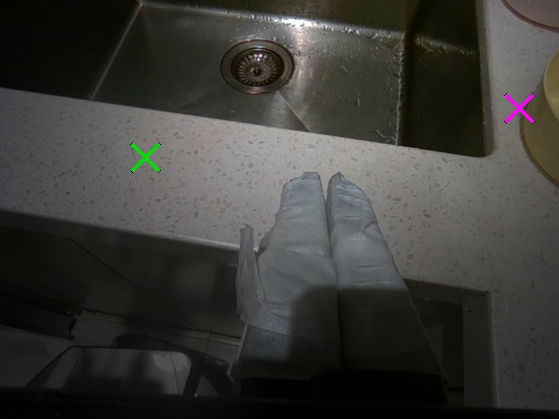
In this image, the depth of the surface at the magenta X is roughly 0.268 m.
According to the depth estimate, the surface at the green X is 0.260 m from the camera.
